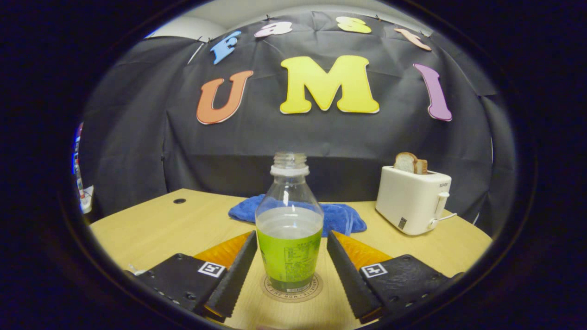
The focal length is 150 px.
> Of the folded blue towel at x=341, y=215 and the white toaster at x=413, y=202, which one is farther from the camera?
I think the folded blue towel.
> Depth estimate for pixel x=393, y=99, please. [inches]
Close to 15.6 in.
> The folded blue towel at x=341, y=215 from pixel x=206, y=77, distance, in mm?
Somewhere around 1024 mm.
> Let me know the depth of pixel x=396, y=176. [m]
About 0.323 m.
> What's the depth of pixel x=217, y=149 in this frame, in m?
It's about 0.599 m away.
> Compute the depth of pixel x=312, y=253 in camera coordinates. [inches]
Somewhere near 4.7 in.
